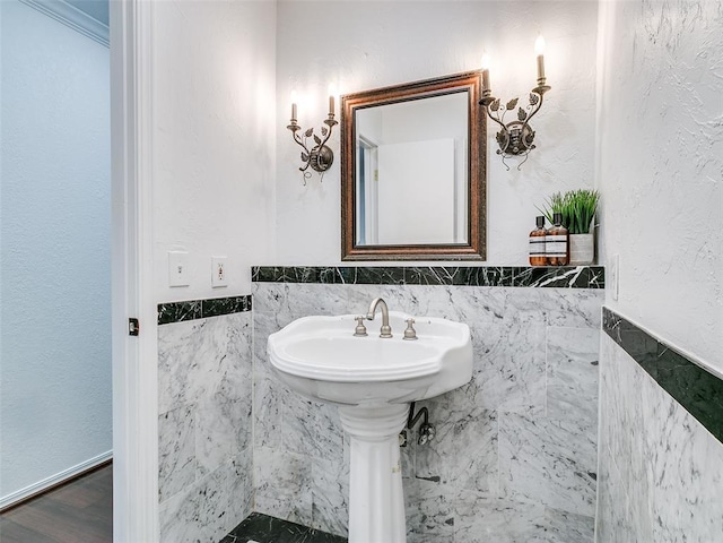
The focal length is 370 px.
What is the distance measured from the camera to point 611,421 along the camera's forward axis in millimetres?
1018

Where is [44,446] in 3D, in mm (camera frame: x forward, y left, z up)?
(1926, 1634, -900)

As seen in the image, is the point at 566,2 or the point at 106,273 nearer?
the point at 566,2

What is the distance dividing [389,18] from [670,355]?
1.64 metres

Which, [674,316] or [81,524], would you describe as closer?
[674,316]

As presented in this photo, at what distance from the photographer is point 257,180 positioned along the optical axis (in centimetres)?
176

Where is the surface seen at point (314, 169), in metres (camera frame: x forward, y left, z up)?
(1.72, 0.22, 0.47)

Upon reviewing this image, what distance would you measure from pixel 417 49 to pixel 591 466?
169 centimetres

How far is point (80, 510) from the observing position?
5.85ft

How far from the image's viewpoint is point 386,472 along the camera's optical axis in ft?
4.02

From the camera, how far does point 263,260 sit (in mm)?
1801

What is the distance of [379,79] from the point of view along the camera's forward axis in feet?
5.33

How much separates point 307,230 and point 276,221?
19cm

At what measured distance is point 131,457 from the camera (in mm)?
1220

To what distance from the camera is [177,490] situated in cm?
134

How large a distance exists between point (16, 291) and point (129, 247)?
112 cm

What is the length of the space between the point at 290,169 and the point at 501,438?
1.46 metres

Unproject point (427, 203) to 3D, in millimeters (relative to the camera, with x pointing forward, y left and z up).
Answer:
(1542, -273, 282)

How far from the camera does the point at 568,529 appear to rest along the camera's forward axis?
4.19 feet

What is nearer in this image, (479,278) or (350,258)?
(479,278)

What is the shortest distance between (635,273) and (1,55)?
106 inches

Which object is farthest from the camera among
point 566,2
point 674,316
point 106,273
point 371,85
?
point 106,273

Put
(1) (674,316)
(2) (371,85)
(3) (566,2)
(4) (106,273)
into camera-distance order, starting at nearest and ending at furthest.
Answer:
(1) (674,316)
(3) (566,2)
(2) (371,85)
(4) (106,273)
